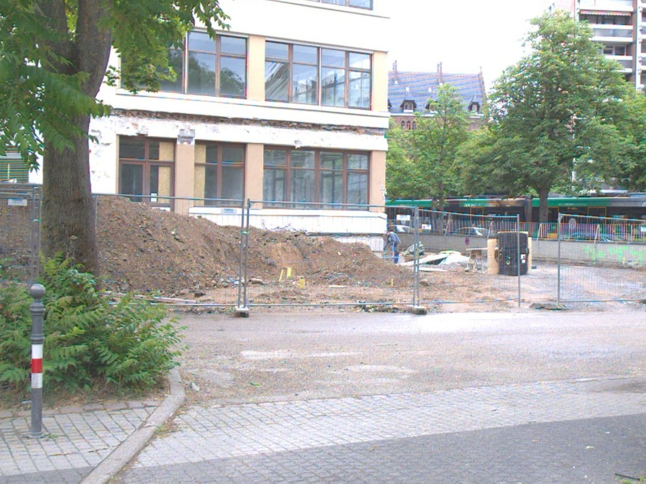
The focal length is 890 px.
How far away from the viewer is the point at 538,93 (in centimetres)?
4798

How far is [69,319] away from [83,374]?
46 centimetres

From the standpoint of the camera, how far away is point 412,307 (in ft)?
57.3

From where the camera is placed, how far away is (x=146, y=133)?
34712 millimetres

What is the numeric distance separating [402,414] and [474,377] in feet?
7.18

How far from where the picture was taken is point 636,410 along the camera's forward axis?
782 cm

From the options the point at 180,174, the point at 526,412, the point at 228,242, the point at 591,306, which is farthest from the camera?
the point at 180,174

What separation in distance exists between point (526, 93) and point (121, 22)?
46171 millimetres

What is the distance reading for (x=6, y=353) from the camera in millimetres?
7614

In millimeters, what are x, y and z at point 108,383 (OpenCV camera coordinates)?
(-1806, 1142, 7757)

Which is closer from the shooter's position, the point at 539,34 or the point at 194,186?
the point at 194,186

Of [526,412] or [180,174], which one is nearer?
[526,412]

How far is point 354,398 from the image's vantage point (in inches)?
328

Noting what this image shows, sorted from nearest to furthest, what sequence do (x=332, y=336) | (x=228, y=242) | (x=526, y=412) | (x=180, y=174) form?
(x=526, y=412)
(x=332, y=336)
(x=228, y=242)
(x=180, y=174)

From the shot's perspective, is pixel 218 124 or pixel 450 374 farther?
pixel 218 124

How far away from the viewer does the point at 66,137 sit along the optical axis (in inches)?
284

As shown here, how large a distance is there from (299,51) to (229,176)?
602 cm

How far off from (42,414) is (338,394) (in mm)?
2729

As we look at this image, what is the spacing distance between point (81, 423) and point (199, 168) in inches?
1167

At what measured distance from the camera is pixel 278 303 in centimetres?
1653

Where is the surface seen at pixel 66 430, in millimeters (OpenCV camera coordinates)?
(-1862, 1311, 6705)

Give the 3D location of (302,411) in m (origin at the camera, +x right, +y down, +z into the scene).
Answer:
(-0.17, 1.39, 7.75)

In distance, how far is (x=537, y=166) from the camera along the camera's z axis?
4596cm
